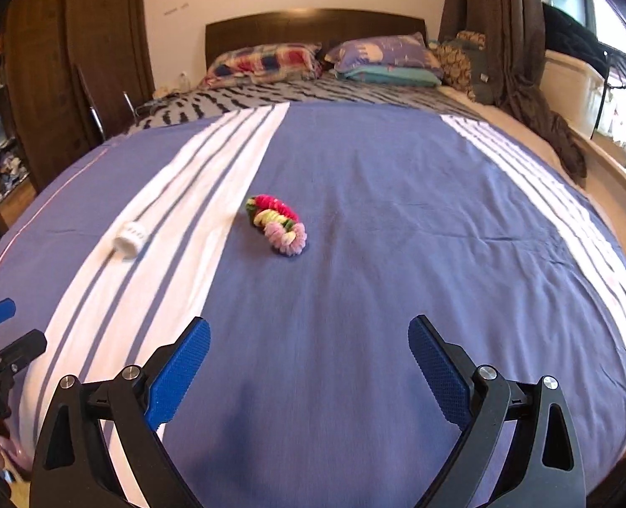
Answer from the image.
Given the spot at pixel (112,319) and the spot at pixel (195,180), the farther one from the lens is the spot at pixel (195,180).
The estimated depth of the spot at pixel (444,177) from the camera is 343 millimeters.
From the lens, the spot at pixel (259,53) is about 1075 millimeters away.
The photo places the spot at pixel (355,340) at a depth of 162 millimeters.
